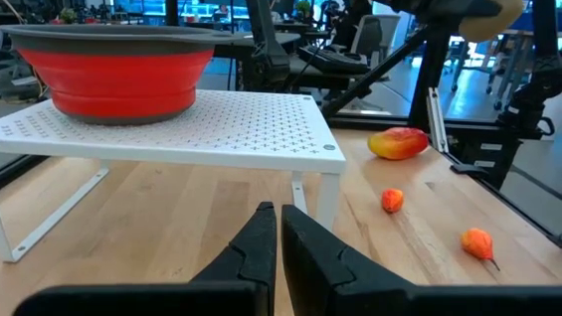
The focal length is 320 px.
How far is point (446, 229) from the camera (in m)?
0.397
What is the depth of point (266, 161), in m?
0.246
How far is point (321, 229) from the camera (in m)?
0.084
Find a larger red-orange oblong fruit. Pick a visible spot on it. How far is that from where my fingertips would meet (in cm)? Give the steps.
Where the fingertips would meet: at (276, 215), depth ≈ 11.0 cm
Larger red-orange oblong fruit: at (397, 144), depth ≈ 57.4 cm
Forward = object depth - fingertip depth = 57.4 - 11.0 = 46.4 cm
Right of the fingertips ≈ 26.0 cm
Down from the fingertips ≈ -4.6 cm
Distance = sqrt(forward^2 + right^2 + down^2) = sqrt(46.4^2 + 26.0^2 + (-4.6)^2) = 53.4 cm
